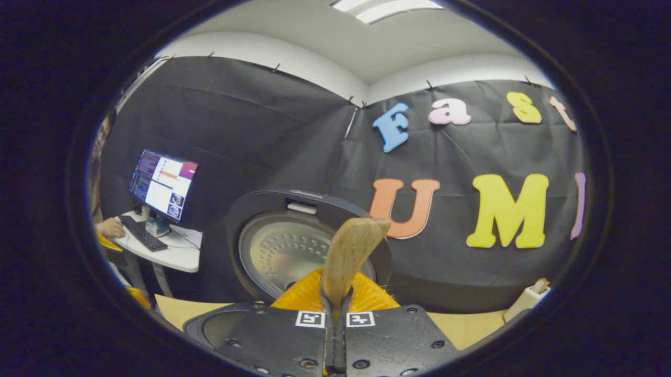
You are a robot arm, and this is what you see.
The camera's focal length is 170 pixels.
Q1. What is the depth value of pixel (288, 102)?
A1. 980 millimeters

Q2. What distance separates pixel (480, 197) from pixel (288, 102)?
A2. 1276 millimeters

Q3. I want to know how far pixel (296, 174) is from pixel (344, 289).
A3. 974 millimeters

